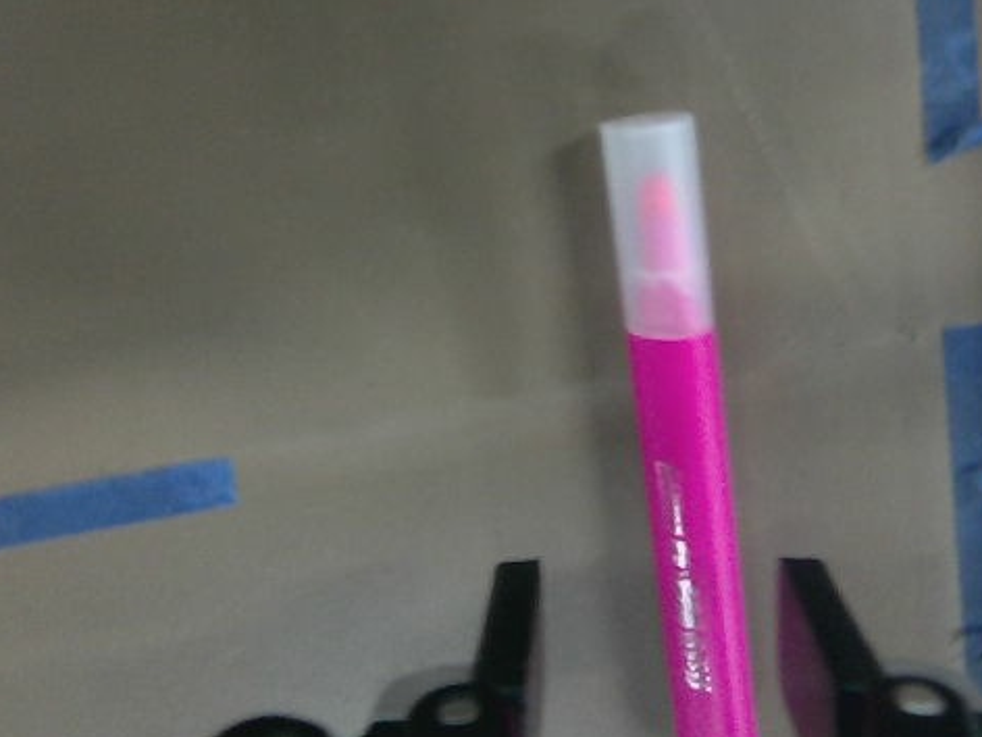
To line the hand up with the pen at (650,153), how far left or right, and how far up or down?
left by 1 mm, up by 76 mm

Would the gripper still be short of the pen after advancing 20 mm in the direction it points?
no

